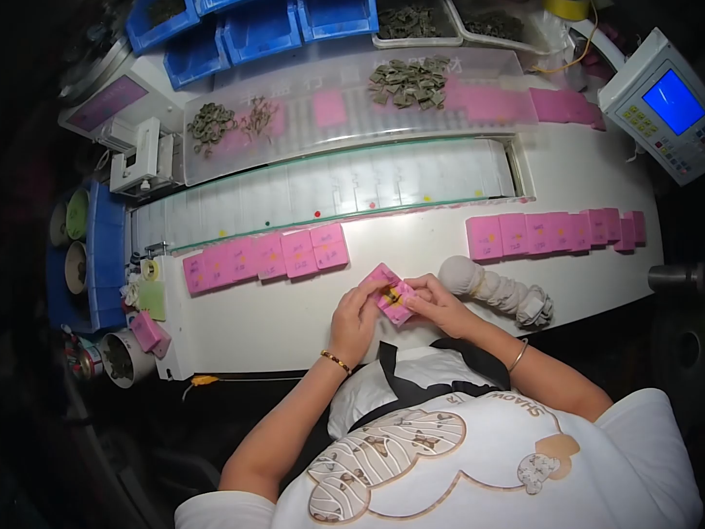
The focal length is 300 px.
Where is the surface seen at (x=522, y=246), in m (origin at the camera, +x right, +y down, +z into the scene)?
(0.299, -0.033, 0.461)

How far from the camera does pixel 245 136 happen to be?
1.416 feet

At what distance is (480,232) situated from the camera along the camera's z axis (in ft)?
1.52

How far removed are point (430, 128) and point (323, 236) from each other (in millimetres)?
290

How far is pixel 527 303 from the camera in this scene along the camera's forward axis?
1.435ft

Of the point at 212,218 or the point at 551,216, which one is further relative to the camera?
the point at 212,218

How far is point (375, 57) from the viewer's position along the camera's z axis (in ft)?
1.35

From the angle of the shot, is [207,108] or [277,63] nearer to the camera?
[207,108]

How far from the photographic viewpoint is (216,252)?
19.85 inches

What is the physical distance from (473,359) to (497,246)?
0.20 metres

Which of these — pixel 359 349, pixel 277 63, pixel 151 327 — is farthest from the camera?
pixel 277 63

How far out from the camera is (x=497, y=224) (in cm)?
46.4

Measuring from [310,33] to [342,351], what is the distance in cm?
50.1

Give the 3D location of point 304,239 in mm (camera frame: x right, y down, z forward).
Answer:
(-80, -42, 490)

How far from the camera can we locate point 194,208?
54.0cm

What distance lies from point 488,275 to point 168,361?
638mm

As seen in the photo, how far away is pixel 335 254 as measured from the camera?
0.49 metres

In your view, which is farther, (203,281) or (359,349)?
(203,281)

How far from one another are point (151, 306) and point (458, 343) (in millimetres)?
577

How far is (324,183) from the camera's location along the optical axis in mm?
513

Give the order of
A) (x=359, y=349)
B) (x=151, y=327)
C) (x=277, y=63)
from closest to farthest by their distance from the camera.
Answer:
(x=359, y=349), (x=151, y=327), (x=277, y=63)

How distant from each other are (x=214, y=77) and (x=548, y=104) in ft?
2.48

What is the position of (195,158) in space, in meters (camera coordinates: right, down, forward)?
(-0.274, -0.183, 0.441)
